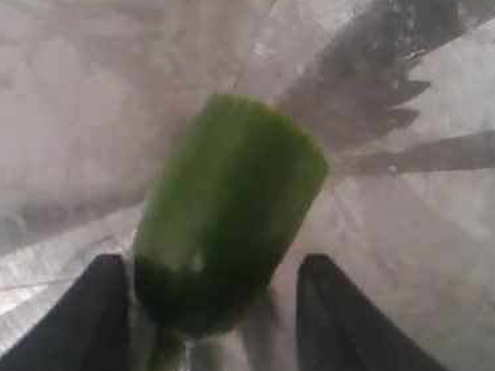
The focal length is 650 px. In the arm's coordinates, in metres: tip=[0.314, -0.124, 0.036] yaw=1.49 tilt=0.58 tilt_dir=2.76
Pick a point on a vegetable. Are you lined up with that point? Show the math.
Vegetable: pixel (227, 212)
Spot straight below the gripper: (213, 302)
Error right in the picture ≈ 0.001 m
Error up in the picture ≈ 0.015 m
Picture right, in the arm's axes = (cos(yaw), sin(yaw)) = (cos(1.49), sin(1.49)) = (0.081, 0.997)
Picture up, in the arm's axes = (-sin(yaw), cos(yaw)) = (-0.997, 0.081)
Move = error right × picture right + error up × picture up = 0.001 × (0.081, 0.997) + 0.015 × (-0.997, 0.081) = (-0.015, 0.002) m
Target = tip + move = (0.314, -0.124) + (-0.015, 0.002) = (0.299, -0.122) m
Length of the move = √((-0.015)² + 0.002²) = 0.015 m
Lined up (within 0.02 m)? 0.015 < 0.02, so yes
